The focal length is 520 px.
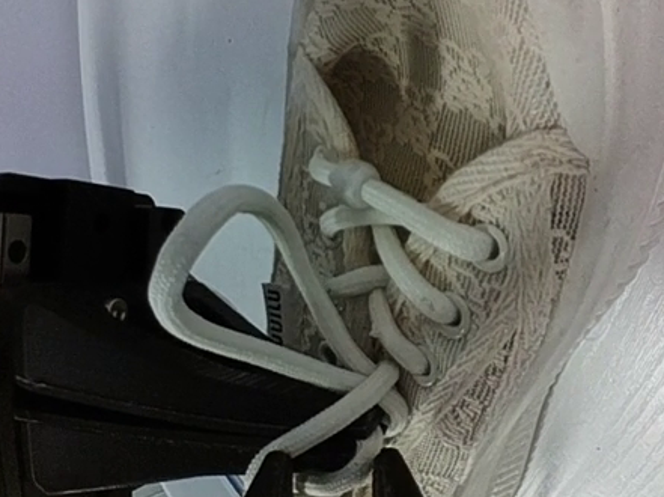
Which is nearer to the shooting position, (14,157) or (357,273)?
(357,273)

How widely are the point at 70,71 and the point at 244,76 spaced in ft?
1.317

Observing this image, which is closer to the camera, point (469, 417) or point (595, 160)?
point (595, 160)

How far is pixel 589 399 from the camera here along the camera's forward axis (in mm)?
132

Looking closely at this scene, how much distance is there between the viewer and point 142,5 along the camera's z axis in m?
0.310

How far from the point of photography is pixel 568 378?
5.37 inches

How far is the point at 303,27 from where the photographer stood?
0.357ft

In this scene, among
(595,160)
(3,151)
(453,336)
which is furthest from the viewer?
(3,151)

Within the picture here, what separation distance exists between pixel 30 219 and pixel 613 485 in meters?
0.183

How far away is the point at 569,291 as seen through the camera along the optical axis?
82 mm

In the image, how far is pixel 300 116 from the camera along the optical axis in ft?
0.391

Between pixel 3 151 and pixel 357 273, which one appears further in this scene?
pixel 3 151

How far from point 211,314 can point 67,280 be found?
0.041 metres

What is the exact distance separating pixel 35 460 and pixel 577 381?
14.3cm

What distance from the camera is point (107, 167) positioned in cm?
50.6

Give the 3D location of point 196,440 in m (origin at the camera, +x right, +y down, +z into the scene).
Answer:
(-0.028, 0.040, 0.099)

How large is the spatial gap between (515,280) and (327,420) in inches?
1.72

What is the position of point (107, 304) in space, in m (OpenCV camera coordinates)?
(-0.052, 0.014, 0.113)

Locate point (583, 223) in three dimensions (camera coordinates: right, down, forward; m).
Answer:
(0.040, -0.003, 0.076)

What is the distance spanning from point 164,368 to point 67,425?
0.029 meters

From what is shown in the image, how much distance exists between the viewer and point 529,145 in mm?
74

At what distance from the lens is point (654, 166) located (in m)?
0.073

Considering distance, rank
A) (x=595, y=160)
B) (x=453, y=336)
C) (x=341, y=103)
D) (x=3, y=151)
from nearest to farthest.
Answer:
(x=595, y=160)
(x=453, y=336)
(x=341, y=103)
(x=3, y=151)
